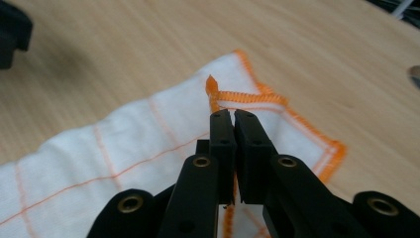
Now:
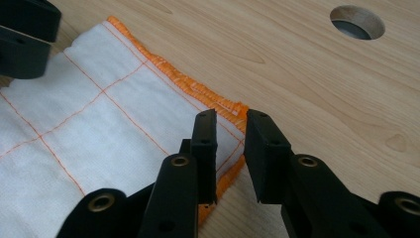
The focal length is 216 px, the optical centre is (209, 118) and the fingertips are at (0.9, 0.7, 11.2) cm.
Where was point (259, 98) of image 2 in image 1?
[349, 138]
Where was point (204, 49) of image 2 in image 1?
[300, 85]
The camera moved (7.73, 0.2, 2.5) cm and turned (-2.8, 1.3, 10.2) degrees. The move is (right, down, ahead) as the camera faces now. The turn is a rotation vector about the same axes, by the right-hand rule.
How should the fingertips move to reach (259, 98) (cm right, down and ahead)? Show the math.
In image 1: (349, 138)
Lens distortion: small
With the camera's turn undone = (349, 138) rotated by (2.8, -1.3, -10.2) degrees = (342, 103)
Parallax in x = 342 - 259 = 83 px
Pixels from centre = 342 - 209 = 133 px
Depth = (focal length * move right - pixels from centre * move ahead) / parallax = (216 * 7.73 - 133 * 2.5) / 83 = (1669.68 - 332.5) / 83 = 1337.18 / 83 = 16.1 cm
Right of the camera = (x - centre x) * depth / focal length = (259 - 209) * 16.1 / 216 = 3.7 cm
Down from the camera = (y - centre y) * depth / focal length = (98 - 118) * 16.1 / 216 = -1.5 cm
Offset = (right, down, depth) - fingertips = (3.7, -1.5, 16.1) - (0.9, 0.7, 11.2) = (2.8, -2.2, 4.9) cm
Would the fingertips close on that exact spot? no
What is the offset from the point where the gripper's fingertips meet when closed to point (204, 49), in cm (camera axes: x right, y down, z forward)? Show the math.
In image 1: (300, 85)
Lens distortion: small
With the camera's turn undone = (300, 85) rotated by (2.8, -1.3, -10.2) degrees = (287, 59)
Parallax in x = 287 - 204 = 83 px
Pixels from centre = 287 - 209 = 78 px
Depth = (focal length * move right - pixels from centre * move ahead) / parallax = (216 * 7.73 - 78 * 2.5) / 83 = (1669.68 - 195) / 83 = 1474.68 / 83 = 17.8 cm
Right of the camera = (x - centre x) * depth / focal length = (204 - 209) * 17.8 / 216 = -0.4 cm
Down from the camera = (y - centre y) * depth / focal length = (49 - 118) * 17.8 / 216 = -5.7 cm
Offset = (right, down, depth) - fingertips = (-0.4, -5.7, 17.8) - (0.9, 0.7, 11.2) = (-1.3, -6.4, 6.6) cm
Would the fingertips close on that exact spot? no
